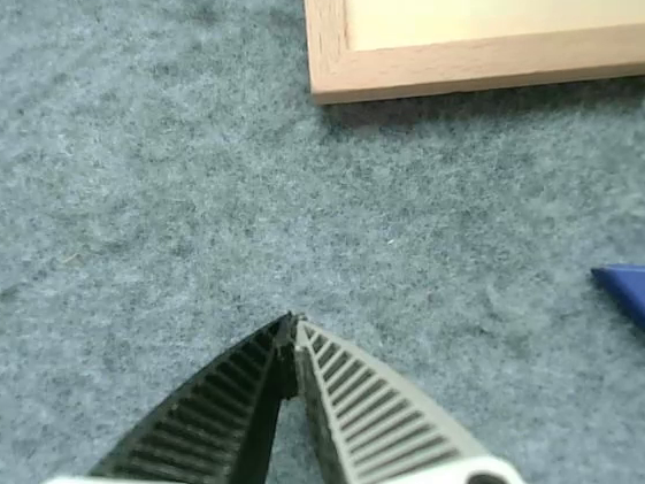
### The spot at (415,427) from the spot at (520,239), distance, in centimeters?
Around 6.2 cm.

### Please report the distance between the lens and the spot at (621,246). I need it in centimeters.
Around 12.7 cm.

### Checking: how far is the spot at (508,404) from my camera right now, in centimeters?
Around 12.5 cm.

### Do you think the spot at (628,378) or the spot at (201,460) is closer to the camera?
The spot at (201,460).

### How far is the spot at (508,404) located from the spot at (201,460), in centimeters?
Around 7.7 cm.

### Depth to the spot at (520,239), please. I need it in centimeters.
Around 12.8 cm.

